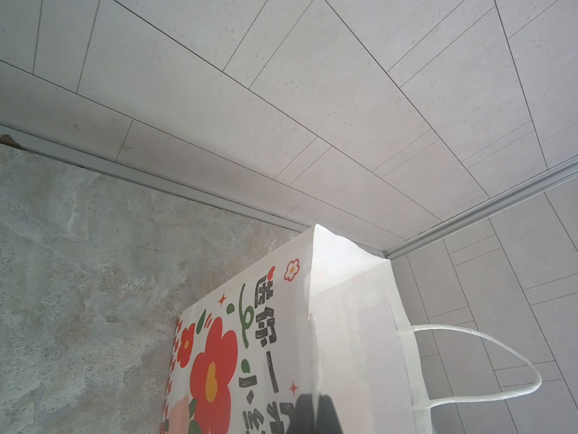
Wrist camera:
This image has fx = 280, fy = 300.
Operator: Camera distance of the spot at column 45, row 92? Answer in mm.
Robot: Depth: 363 millimetres.
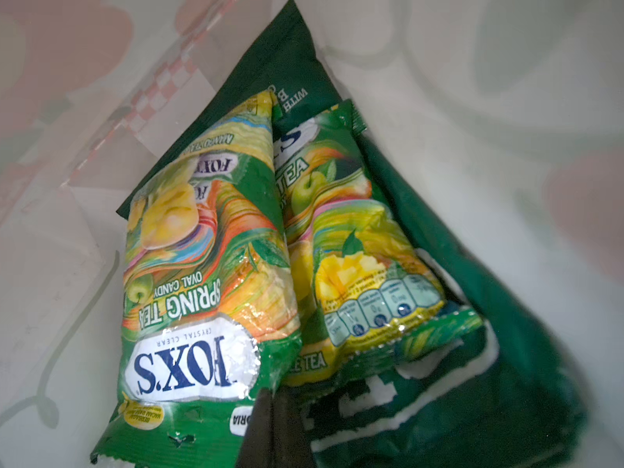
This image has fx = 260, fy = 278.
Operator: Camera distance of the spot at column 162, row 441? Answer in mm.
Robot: Depth: 104 millimetres.
